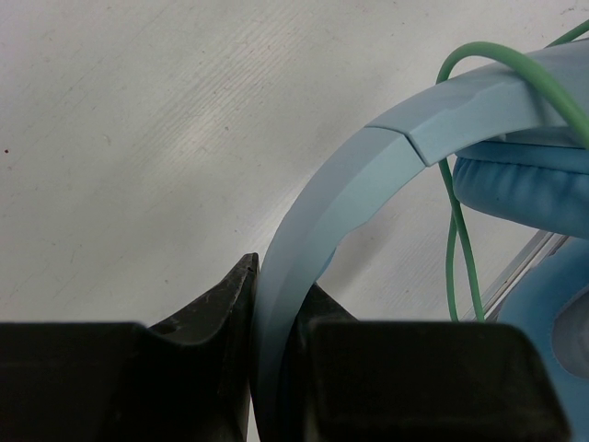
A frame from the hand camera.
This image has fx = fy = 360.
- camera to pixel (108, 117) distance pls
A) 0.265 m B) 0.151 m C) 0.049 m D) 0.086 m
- A
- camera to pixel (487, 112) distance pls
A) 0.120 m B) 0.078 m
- B
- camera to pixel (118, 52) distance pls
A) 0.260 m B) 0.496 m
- A
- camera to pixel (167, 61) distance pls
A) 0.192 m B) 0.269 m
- B
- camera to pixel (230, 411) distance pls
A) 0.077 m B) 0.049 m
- A
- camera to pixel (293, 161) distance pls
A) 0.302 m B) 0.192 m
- A
